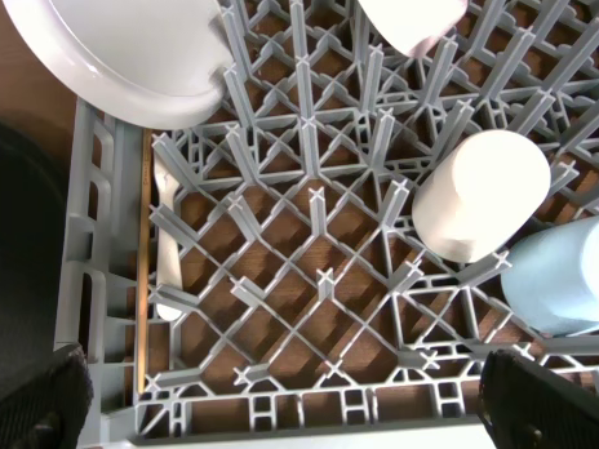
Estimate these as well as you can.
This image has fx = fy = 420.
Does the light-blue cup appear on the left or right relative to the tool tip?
right

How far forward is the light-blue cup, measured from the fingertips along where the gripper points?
123 mm

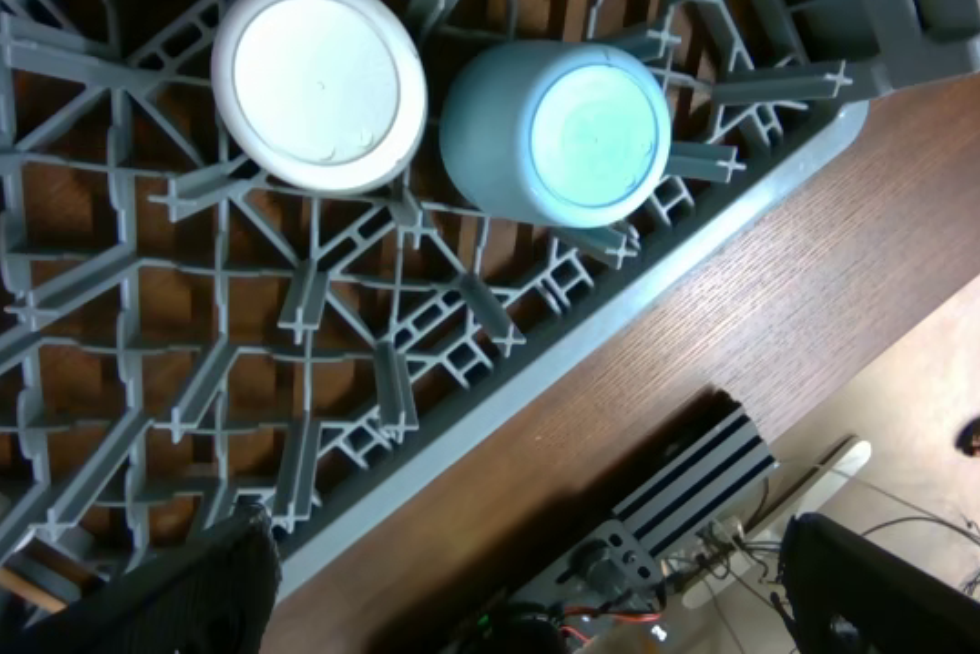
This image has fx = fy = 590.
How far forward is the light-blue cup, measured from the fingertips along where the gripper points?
122 mm

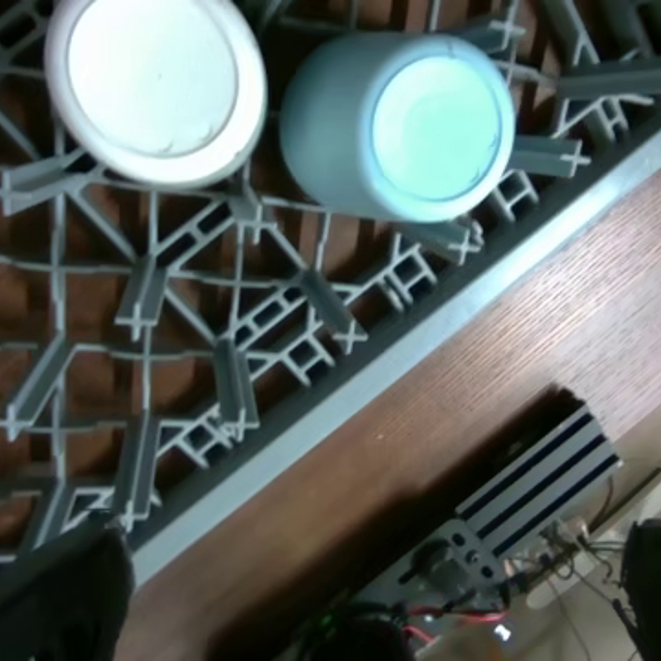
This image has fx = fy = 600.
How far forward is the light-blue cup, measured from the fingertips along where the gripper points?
122 mm

